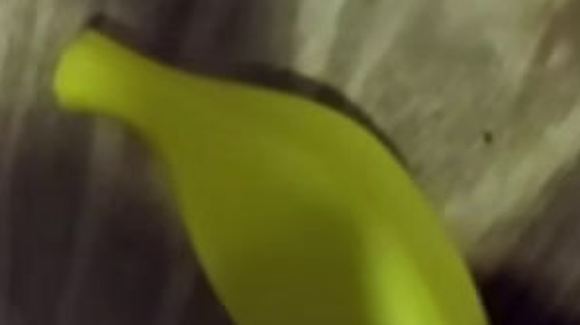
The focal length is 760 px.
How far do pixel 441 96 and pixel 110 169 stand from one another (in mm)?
59

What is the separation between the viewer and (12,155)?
0.134 meters

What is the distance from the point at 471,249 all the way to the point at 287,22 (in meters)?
0.050

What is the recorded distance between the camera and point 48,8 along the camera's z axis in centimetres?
12.6

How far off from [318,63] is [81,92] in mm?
40

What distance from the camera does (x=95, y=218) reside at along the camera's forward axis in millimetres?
135

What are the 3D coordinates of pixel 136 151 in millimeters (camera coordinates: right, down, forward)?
(-27, -2, 131)

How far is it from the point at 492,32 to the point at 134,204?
2.70 inches

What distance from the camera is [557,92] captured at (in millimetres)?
121

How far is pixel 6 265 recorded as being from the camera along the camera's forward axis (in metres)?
0.140

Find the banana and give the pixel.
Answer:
(310, 275)

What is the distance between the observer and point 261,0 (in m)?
0.123

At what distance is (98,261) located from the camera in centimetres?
13.7

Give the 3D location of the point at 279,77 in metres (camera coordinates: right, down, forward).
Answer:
(-0.002, -0.014, 0.125)

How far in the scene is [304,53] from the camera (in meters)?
0.124
